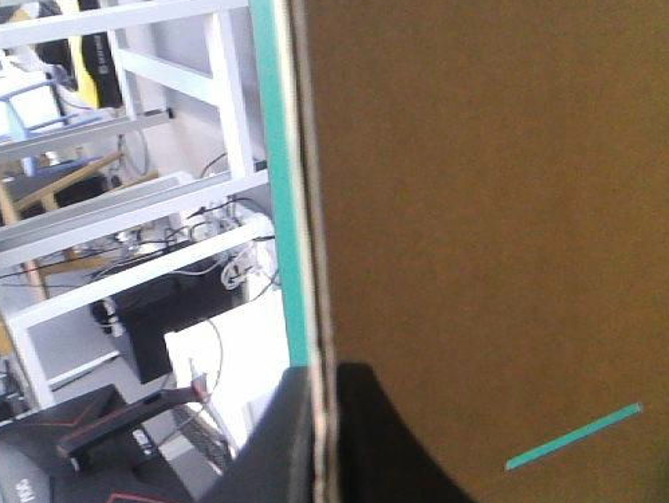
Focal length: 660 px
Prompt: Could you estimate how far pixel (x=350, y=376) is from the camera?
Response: Around 0.4 ft.

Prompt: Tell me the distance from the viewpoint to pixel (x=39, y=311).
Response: Around 6.4 ft.

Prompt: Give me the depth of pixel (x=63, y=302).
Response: Around 6.6 ft.

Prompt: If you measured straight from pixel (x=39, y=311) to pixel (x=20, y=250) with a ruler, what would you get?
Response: Around 0.6 ft.

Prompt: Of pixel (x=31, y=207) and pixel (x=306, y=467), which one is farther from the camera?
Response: Pixel (x=31, y=207).

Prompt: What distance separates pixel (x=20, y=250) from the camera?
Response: Around 6.2 ft.

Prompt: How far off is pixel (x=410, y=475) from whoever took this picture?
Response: Around 0.3 ft.

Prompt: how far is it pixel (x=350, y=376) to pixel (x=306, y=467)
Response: Around 0.1 ft.

